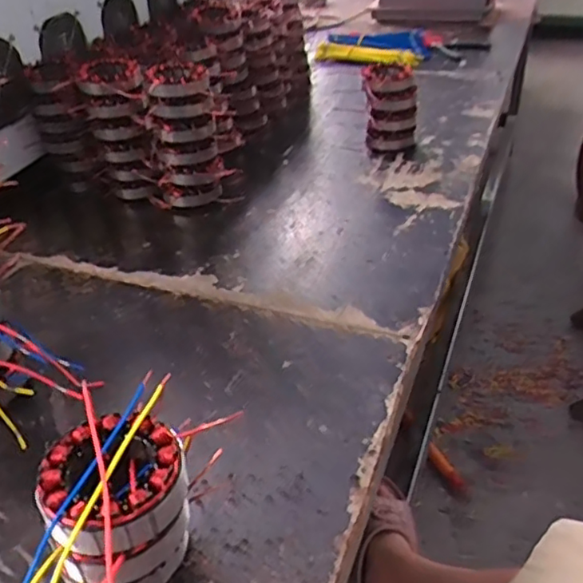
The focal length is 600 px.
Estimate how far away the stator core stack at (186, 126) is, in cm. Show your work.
Endpoints: (185, 61), (195, 207)
Real size ≈ 20.7 cm
Size in the image = √((195 - 185)² + (207 - 61)²) = 146 px
Distance = focal length × real size / size in the image = 600 × 20.7 / 146 = 85.1 cm
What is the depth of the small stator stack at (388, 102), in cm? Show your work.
Endpoints: (387, 64), (391, 152)
Real size ≈ 15.0 cm
Size in the image = √((391 - 387)² + (152 - 64)²) = 88 px
Distance = focal length × real size / size in the image = 600 × 15.0 / 88 = 102.3 cm
